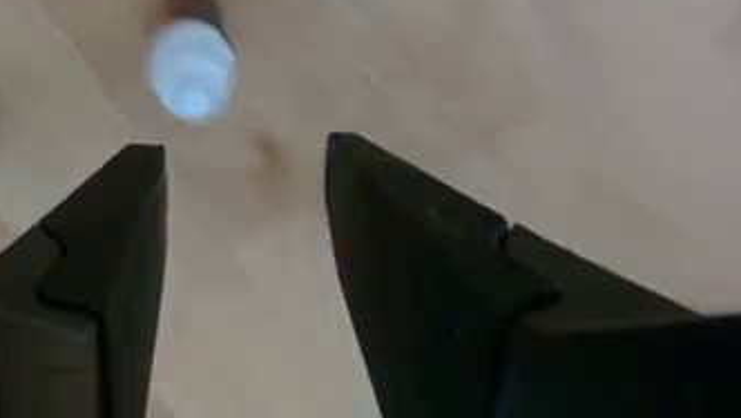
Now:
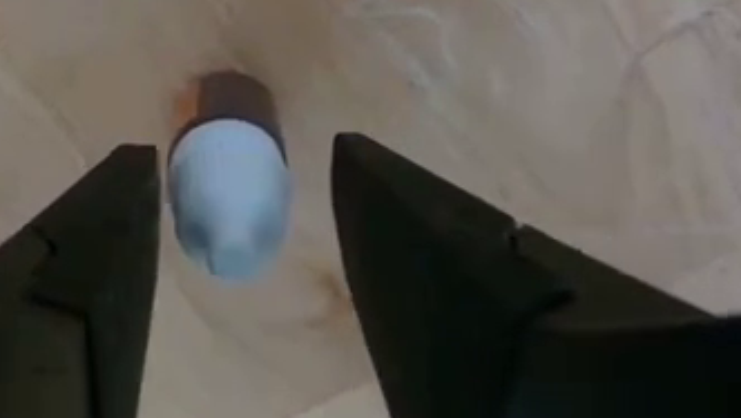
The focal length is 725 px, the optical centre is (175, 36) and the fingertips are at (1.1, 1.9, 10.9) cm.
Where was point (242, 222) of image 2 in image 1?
[198, 94]
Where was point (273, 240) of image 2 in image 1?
[221, 108]
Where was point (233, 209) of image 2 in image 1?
[191, 84]
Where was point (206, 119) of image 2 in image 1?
[171, 18]
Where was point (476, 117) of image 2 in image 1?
[367, 17]
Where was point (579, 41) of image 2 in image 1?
out of view
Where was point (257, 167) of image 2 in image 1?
[209, 49]
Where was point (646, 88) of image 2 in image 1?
out of view
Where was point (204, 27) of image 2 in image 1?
out of view
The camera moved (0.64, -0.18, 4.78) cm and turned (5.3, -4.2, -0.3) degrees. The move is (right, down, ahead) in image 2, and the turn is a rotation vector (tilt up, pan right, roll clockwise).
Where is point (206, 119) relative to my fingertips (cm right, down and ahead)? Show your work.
Match in image 1: (171, 18)
Lens distortion: small
With the camera's turn undone = (171, 18) rotated by (-5.3, 4.2, 0.3) degrees = (224, 85)
Disparity in y = 85 - 119 = -34 px
Pixels from centre = 85 - 36 = 49 px
Depth = (focal length * move down - pixels from centre * move ahead) / disparity = (725 * (-0.18) - 49 * 4.78) / (-34) = (-130.5 - 234.22) / (-34) = -364.72 / (-34) = 10.7 cm
Right of the camera = (x - centre x) * depth / focal length = (206 - 175) * 10.7 / 725 = 0.5 cm
Down from the camera = (y - centre y) * depth / focal length = (119 - 36) * 10.7 / 725 = 1.2 cm
From the fingertips = (right, down, depth) - fingertips = (0.5, 1.2, 10.7) - (1.1, 1.9, 10.9) = (-0.6, -0.7, -0.2) cm
Between the fingers? yes
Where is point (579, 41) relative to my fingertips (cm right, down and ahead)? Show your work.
Match in image 1: out of view, so can't triangulate
Estimated depth ~ 12.7 cm
Right of the camera = (x - centre x) * depth / focal length = (579 - 175) * 12.7 / 725 = 7.1 cm
Down from the camera = (y - centre y) * depth / focal length = (41 - 36) * 12.7 / 725 = 0.1 cm
From the fingertips = (right, down, depth) - fingertips = (7.1, 0.1, 12.7) - (1.1, 1.9, 10.9) = (6.0, -1.8, 1.8) cm
Between the fingers? no
